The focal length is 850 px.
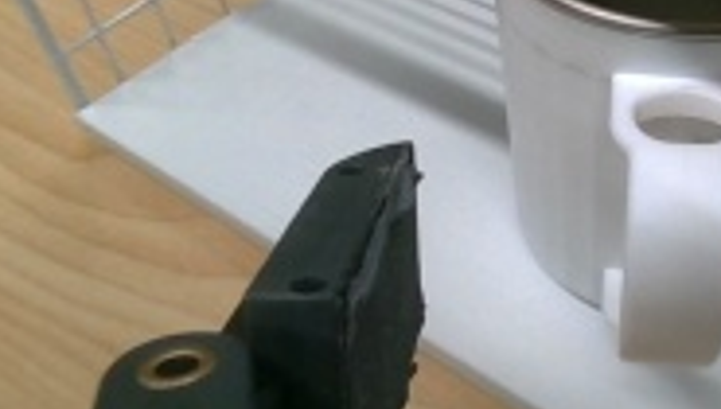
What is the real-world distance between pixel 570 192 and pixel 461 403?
0.230 feet

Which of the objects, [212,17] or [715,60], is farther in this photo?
[212,17]

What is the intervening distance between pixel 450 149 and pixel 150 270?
0.333ft

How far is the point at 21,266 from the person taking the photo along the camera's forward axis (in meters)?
0.300

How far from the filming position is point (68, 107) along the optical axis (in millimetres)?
351

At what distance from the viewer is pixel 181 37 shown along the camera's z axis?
371 mm

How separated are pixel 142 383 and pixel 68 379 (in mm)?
212

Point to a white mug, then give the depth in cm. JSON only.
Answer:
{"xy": [687, 48], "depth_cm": 15.3}

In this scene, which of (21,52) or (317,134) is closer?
(317,134)

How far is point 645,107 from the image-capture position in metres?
0.157

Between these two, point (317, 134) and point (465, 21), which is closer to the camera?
point (317, 134)

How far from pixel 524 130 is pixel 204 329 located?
0.119 metres

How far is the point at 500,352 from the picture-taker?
225 mm

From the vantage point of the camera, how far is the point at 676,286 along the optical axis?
0.142m

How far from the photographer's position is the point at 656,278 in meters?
0.143

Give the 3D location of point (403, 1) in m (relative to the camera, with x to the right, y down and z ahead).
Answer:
(0.018, -0.080, 0.336)

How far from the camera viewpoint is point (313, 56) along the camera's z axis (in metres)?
0.322

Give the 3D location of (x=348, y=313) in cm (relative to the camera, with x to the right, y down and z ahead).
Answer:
(-0.1, 0.9, 7.3)
